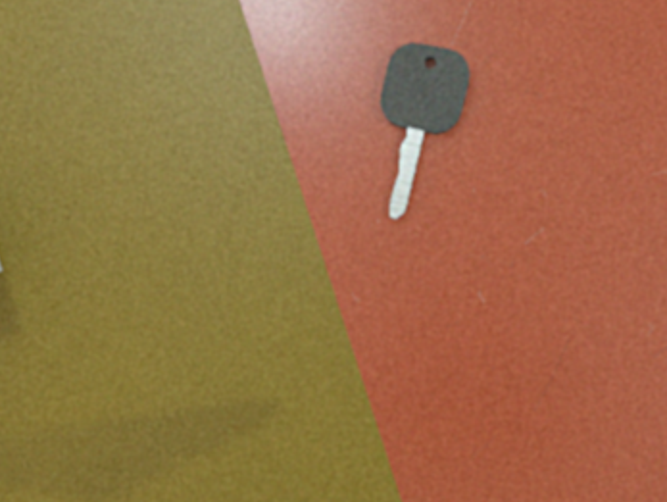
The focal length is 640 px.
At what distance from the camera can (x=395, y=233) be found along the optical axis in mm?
212

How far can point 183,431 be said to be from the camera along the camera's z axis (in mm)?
228

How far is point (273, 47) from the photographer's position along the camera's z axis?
22.2 centimetres

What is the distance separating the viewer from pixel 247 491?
0.22 m

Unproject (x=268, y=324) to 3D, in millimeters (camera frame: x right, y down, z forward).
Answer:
(-22, 26, 221)

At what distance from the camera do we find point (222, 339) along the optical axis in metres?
0.23

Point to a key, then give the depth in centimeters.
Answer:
[421, 102], 20.8 centimeters

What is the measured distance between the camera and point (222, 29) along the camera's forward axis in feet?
0.74

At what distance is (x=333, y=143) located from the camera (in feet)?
0.71

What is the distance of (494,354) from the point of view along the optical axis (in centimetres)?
20.5
